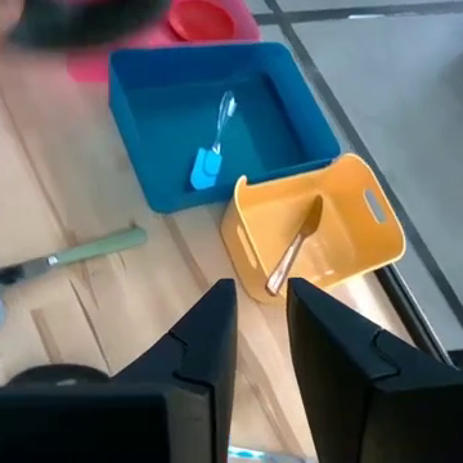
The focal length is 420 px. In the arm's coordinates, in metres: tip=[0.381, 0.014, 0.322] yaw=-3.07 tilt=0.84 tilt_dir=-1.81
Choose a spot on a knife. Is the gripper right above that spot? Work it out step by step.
Knife: at (7, 275)
Where the gripper would land: (127, 387)
Offset right in the picture ~ -0.119 m
Offset up in the picture ~ 0.090 m
Picture right, in the arm's axes = (cos(yaw), sin(yaw)) = (cos(-3.07), sin(-3.07)) = (-0.997, -0.072)
Picture up, in the arm's axes = (-sin(yaw), cos(yaw)) = (0.072, -0.997)
Move = offset right * picture right + offset up * picture up = -0.119 * (-0.997, -0.072) + 0.090 * (0.072, -0.997) = (0.125, -0.081) m
Goal = tip + move = (0.381, 0.014) + (0.125, -0.081) = (0.506, -0.067) m
Length of the move = sqrt(0.125**2 + (-0.081)**2) = 0.149 m
Lined up (within 0.02 m)? 0.149 >= 0.02, so no
